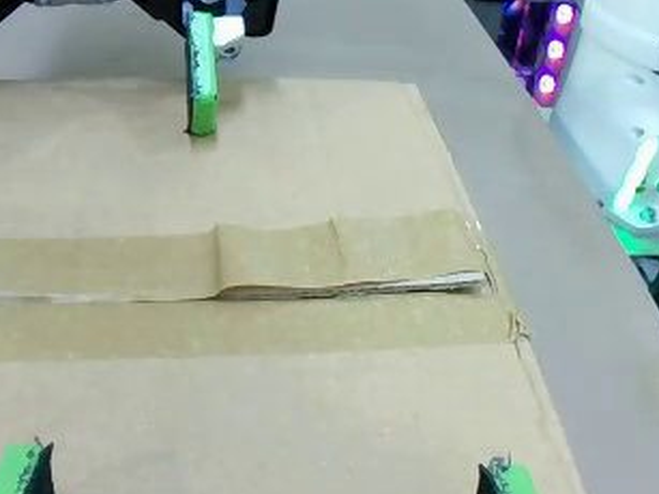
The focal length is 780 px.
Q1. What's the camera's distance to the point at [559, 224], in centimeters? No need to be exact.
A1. 43 centimeters.

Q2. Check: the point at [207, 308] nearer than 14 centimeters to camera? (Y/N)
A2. N.

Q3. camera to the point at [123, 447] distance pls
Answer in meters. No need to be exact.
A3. 0.16 meters.

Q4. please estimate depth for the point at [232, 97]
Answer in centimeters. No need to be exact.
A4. 28 centimeters.

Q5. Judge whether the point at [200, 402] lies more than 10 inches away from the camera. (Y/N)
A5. N.

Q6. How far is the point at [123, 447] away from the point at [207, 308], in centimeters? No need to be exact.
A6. 5 centimeters.

